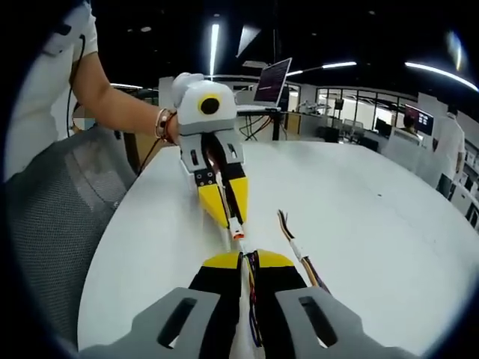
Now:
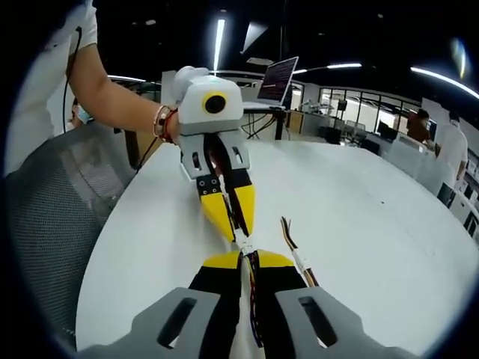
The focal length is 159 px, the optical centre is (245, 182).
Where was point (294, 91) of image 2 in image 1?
[291, 93]
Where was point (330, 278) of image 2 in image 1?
[329, 267]
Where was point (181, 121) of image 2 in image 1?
[180, 122]
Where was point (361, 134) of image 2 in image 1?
[359, 133]
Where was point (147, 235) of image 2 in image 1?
[149, 231]
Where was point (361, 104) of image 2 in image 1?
[358, 102]
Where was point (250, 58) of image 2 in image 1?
[245, 62]
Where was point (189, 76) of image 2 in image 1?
[186, 82]
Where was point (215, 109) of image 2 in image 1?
[210, 110]
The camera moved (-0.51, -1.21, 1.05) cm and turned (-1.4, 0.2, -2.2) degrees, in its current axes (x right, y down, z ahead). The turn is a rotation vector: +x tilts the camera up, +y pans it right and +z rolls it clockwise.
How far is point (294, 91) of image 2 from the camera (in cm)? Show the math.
In image 1: (291, 93)
Lens distortion: too large to triangulate
Estimated depth ≈ 546.0 cm
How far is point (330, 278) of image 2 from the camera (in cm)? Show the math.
In image 1: (329, 267)
Lens distortion: too large to triangulate
Estimated depth ≈ 14.3 cm
